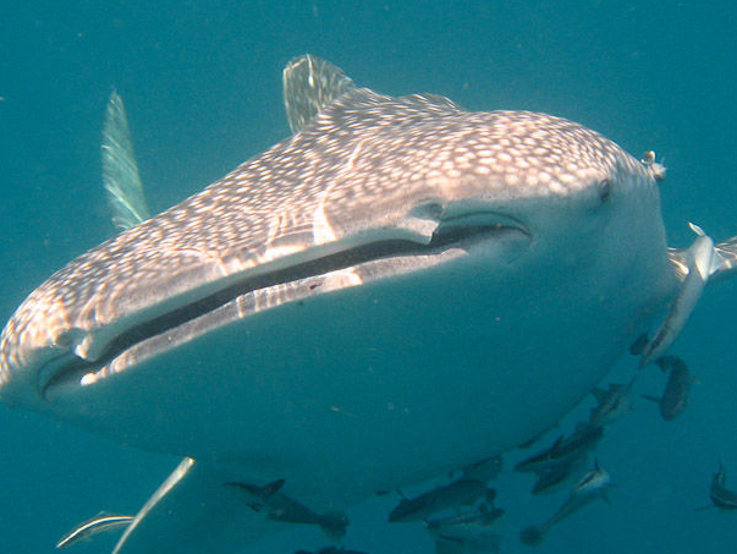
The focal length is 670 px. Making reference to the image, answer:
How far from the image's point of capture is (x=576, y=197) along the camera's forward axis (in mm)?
2217

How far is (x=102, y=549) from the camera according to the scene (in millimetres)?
19417

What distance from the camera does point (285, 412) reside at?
2.86 m

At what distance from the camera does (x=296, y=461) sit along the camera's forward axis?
11.7ft

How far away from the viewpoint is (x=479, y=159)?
2.18m

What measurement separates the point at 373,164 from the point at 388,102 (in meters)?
2.84

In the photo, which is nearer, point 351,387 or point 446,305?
point 446,305

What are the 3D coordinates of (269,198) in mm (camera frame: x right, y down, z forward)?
(-396, -318, 2798)

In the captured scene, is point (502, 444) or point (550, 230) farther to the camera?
point (502, 444)

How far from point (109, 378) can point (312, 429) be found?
106cm

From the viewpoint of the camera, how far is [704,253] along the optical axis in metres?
3.28

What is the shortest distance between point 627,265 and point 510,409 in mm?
1031

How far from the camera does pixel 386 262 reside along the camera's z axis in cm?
203

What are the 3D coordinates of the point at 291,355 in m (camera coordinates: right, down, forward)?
(-0.26, 0.28, 2.37)

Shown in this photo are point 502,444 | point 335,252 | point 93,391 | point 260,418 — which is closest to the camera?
point 335,252

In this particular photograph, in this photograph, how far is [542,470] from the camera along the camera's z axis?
15.1ft

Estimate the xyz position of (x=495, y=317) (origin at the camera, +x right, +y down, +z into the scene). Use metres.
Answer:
(0.49, 0.15, 2.52)

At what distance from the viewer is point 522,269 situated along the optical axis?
2290mm

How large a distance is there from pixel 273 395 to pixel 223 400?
0.62 feet

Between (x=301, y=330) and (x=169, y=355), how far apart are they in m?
0.42

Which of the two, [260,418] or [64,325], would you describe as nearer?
[64,325]

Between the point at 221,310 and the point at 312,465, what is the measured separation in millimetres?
1798

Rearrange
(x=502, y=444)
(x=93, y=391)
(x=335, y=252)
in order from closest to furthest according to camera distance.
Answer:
(x=335, y=252) < (x=93, y=391) < (x=502, y=444)
